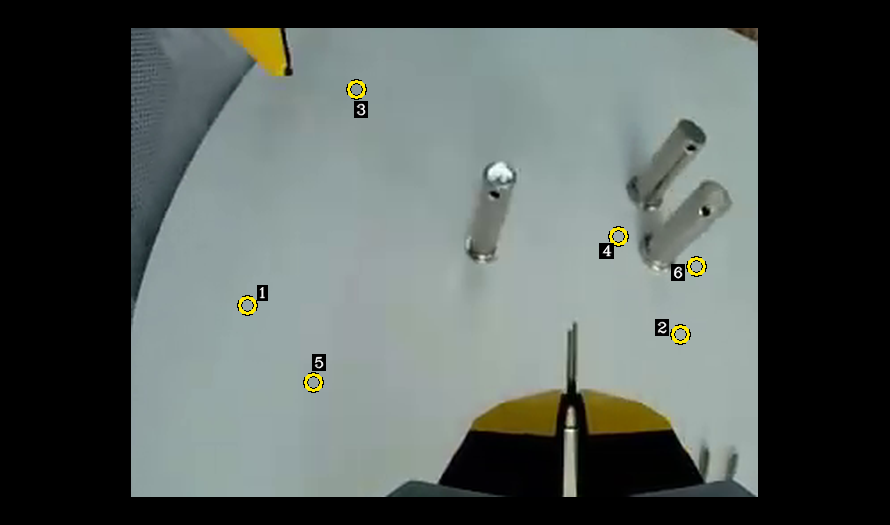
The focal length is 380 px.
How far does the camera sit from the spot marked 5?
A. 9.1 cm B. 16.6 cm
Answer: B
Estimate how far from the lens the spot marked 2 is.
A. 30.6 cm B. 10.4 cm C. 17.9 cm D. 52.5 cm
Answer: C
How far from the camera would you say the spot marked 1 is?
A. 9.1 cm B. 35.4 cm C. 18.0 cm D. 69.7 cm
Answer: C
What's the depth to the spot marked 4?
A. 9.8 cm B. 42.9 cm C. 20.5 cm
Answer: C
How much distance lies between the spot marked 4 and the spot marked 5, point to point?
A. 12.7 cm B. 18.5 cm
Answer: B
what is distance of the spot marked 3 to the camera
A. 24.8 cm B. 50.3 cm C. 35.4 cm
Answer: A
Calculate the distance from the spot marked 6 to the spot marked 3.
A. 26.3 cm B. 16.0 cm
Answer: A
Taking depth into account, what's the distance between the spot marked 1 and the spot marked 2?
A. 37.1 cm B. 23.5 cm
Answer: B
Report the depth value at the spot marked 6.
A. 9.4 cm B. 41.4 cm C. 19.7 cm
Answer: C
